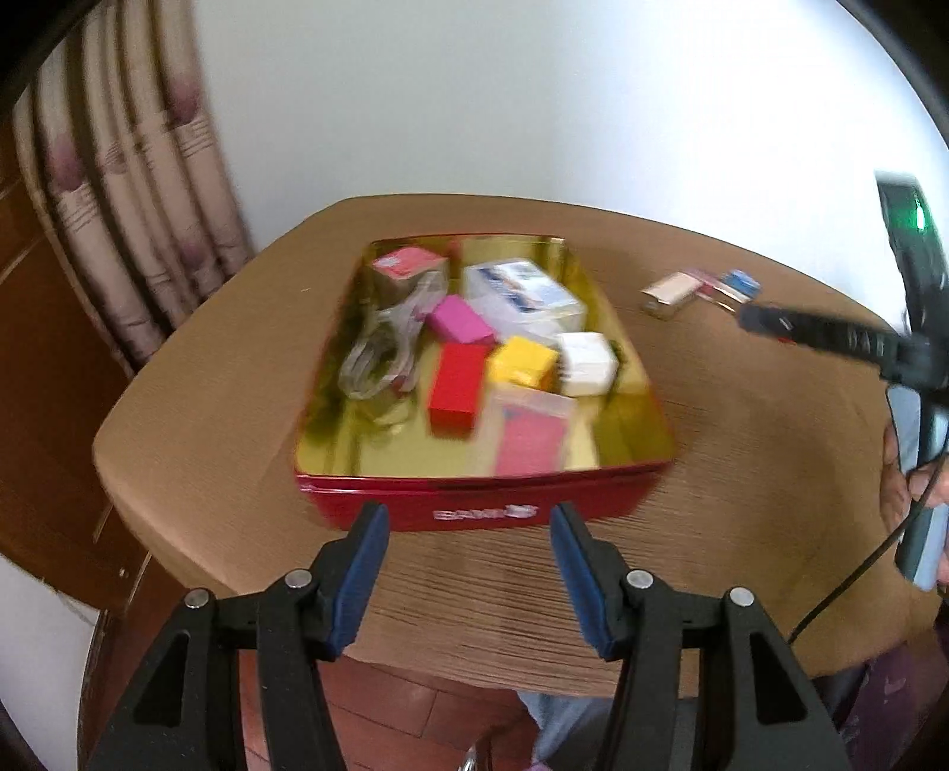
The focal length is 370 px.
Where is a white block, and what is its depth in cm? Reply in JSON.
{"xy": [586, 363], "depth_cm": 19.6}
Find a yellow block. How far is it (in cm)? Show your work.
Position in the image: (523, 360)
Endpoints: (489, 358), (557, 367)
Size in the image = sqrt((557 - 489)^2 + (367 - 358)^2) = 69 px
True size ≈ 3.9 cm
Depth = focal length * true size / size in the image = 370 * 3.9 / 69 = 20.9 cm
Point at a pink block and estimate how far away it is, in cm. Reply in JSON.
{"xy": [459, 319], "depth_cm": 24.6}
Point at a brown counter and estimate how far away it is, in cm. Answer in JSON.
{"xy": [742, 449], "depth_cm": 18.4}
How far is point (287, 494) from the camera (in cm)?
18.2
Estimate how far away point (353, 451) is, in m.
0.198
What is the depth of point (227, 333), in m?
0.292
